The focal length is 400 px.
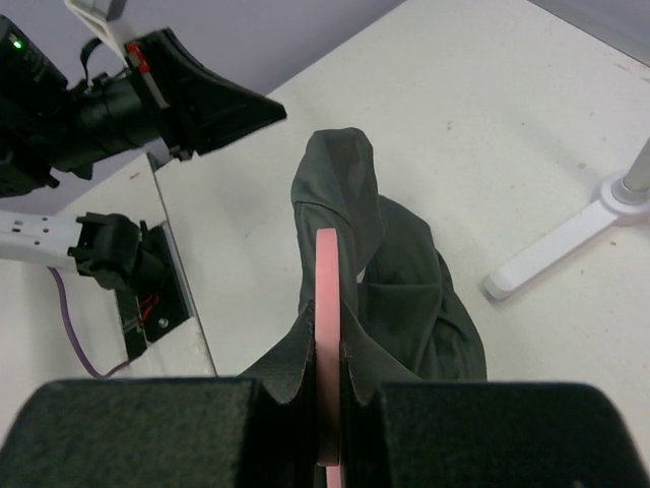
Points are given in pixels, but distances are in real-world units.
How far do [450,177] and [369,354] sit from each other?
492mm

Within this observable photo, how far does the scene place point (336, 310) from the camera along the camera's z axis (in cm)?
11.1

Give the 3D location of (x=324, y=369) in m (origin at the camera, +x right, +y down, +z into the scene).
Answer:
(-0.002, 0.030, 0.101)

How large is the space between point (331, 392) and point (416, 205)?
1.545 feet

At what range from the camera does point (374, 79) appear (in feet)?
2.225

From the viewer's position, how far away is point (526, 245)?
1.551ft

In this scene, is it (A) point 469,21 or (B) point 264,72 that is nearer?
(A) point 469,21

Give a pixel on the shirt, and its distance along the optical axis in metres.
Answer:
(396,295), 0.459 metres

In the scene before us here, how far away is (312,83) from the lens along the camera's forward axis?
2.384 ft

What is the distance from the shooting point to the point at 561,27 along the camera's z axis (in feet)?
1.952

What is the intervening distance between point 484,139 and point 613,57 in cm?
20.7

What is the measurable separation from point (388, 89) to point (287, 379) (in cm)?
65.3

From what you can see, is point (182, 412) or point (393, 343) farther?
point (393, 343)

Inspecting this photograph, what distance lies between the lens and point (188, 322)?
580 millimetres

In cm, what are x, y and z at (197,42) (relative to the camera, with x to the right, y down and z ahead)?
(-23.3, -35.7, 68.0)

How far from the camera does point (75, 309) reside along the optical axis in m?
0.672

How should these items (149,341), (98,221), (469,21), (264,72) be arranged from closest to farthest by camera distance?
(98,221) < (149,341) < (469,21) < (264,72)

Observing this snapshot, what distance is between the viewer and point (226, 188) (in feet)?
2.242

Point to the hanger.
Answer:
(327,285)
